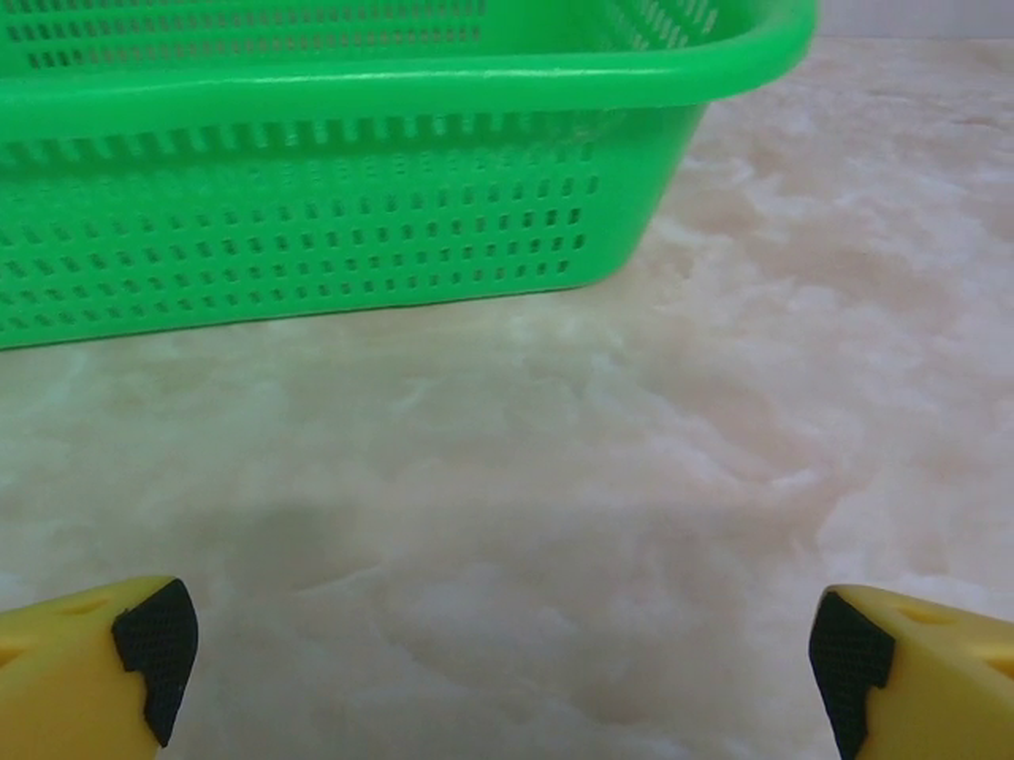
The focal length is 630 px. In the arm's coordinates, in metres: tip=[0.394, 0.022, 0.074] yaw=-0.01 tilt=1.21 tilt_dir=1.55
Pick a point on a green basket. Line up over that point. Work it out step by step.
Green basket: pixel (216, 162)
Spot straight below the gripper: (492, 725)
Offset right in the picture ≈ -0.071 m
Offset up in the picture ≈ 0.105 m
Picture right, in the arm's axes = (cos(yaw), sin(yaw)) = (cos(-0.01), sin(-0.01)) = (1.000, -0.010)
Picture up, in the arm's axes = (-sin(yaw), cos(yaw)) = (0.010, 1.000)
Move = offset right × picture right + offset up × picture up = -0.071 × (1.000, -0.010) + 0.105 × (0.010, 1.000) = (-0.070, 0.106) m
Target = tip + move = (0.394, 0.022) + (-0.070, 0.106) = (0.324, 0.128) m
Distance to move = √((-0.070)² + 0.106²) = 0.127 m
Lined up before moving (within 0.02 m)? 0.127 ≥ 0.02, so no
